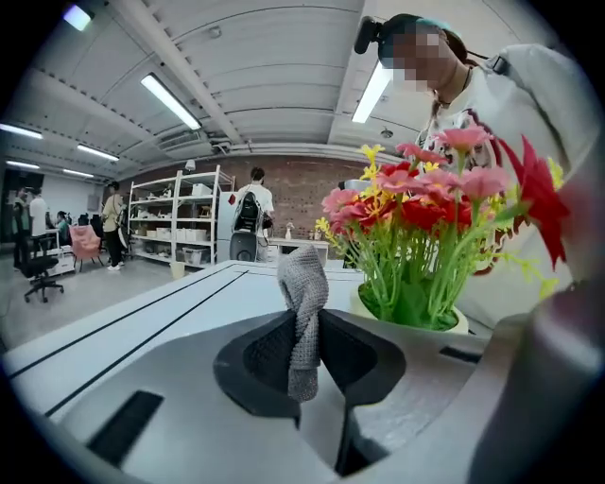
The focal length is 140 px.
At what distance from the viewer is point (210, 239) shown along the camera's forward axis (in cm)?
266.8

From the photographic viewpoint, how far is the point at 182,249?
230.7 cm

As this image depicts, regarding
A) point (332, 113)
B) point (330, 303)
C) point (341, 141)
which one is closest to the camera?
point (330, 303)

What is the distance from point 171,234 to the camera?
2.34 metres

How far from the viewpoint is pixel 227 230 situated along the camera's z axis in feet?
7.83

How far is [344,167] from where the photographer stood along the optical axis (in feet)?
9.57

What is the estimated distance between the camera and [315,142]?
286.3 cm

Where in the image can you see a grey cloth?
[303, 307]

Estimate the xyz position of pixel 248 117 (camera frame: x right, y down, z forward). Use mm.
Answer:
(-1045, -2283, 2068)

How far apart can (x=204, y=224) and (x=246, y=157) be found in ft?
5.92

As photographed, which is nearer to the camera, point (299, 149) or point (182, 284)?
point (182, 284)

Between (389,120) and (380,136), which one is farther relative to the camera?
(380,136)

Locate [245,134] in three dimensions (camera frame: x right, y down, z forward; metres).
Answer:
(-1.300, -2.330, 2.591)

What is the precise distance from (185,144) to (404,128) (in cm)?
440.3

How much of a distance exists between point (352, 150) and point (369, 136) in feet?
1.63

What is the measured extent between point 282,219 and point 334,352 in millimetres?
3009

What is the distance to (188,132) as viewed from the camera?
1.97 m

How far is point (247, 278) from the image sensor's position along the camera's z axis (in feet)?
1.20
